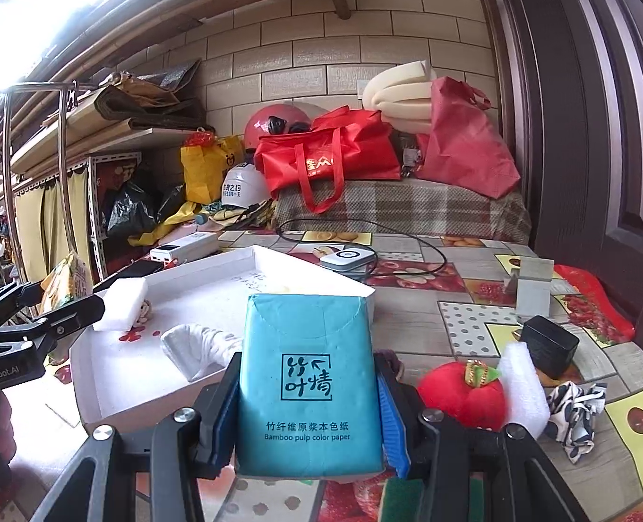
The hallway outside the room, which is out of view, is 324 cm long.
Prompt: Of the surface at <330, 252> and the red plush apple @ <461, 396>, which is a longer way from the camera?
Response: The surface at <330, 252>.

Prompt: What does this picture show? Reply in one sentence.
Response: A black gripper is around a teal pack of bamboo pulp paper above a cluttered table that holds a shallow white box, a red apple-shaped object and other small items, with bags and helmets behind it.

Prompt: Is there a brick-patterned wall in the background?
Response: Yes, the wall at the back has a pale brick pattern.

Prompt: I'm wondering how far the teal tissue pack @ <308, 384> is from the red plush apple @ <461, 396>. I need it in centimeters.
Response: 12.0 cm.

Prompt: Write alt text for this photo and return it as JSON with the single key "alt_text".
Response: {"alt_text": "A robot-style gripper at a teal paper pack over a cluttered table, with red bags and helmets in the background"}

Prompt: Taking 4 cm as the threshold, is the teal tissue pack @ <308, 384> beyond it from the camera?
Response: Yes.

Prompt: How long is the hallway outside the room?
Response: The hallway is 324 cm long.

